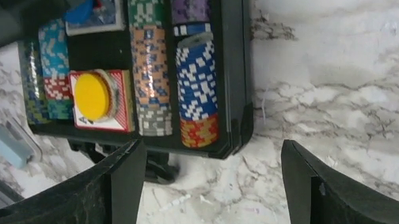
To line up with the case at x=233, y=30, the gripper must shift right.
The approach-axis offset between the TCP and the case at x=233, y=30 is 163 mm.
